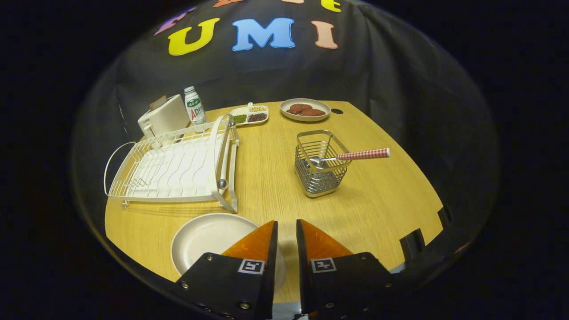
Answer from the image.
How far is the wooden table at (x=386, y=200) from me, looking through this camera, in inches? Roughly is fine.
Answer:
Roughly 10 inches from the viewpoint.
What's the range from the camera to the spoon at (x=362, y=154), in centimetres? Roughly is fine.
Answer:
17 centimetres or so.
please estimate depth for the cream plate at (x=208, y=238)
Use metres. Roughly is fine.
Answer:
Depth: 0.18 metres.
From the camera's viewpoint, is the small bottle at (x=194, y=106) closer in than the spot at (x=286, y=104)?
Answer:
Yes.
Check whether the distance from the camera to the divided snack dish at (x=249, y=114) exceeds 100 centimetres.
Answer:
No.
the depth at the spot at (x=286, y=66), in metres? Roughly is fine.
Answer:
0.63 metres, roughly.
